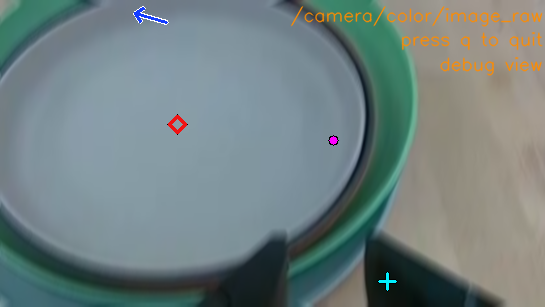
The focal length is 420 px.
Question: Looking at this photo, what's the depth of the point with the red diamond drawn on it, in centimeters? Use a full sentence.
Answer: The point with the red diamond drawn on it is at a depth of 23.2 centimetres.

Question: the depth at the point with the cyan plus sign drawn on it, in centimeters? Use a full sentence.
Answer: The distance from the camera to the point with the cyan plus sign drawn on it is 8.5 centimetres.

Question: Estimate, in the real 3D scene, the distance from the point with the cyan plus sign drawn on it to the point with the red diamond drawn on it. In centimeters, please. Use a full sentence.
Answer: The distance separating the point with the cyan plus sign drawn on it and the point with the red diamond drawn on it is roughly 17.1 centimetres.

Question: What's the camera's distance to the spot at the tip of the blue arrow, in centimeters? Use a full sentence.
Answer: Measured from the camera, the spot at the tip of the blue arrow is 25.9 centimetres away.

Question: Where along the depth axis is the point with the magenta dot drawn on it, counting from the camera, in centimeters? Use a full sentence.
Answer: The distance from the camera to the point with the magenta dot drawn on it is 21.4 centimetres.

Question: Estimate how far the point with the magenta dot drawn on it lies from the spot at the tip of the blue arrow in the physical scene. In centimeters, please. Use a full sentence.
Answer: Going straight from the spot at the tip of the blue arrow to the point with the magenta dot drawn on it covers 14.4 centimetres.

